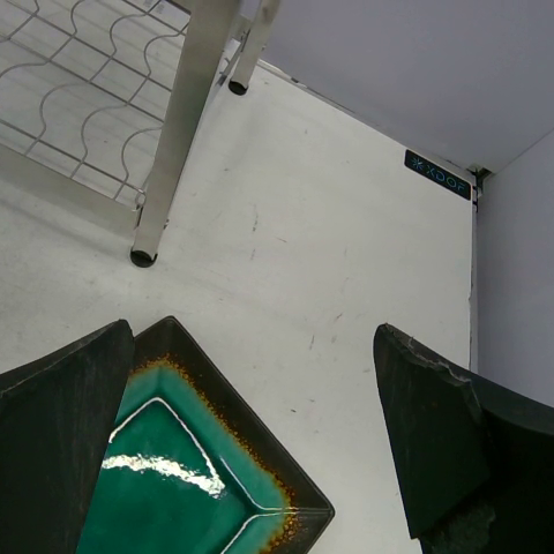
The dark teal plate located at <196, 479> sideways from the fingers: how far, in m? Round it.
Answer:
left: 0.05 meters
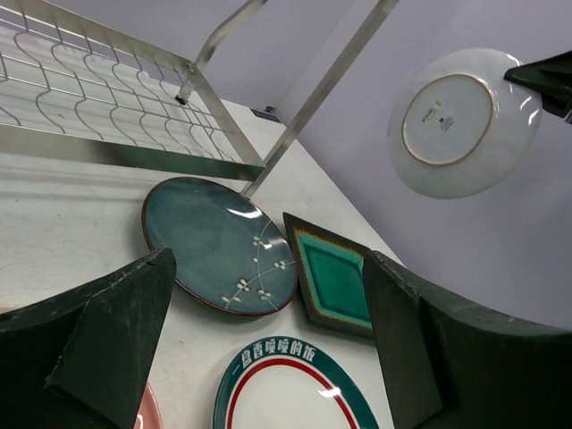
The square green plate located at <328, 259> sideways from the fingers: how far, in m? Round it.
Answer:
right: 0.08 meters
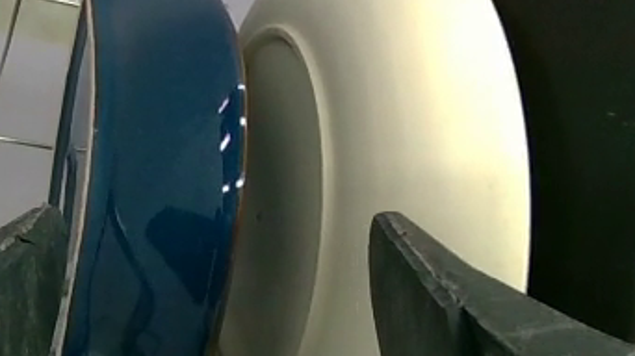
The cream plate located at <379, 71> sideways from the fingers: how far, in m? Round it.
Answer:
right: 0.04 meters
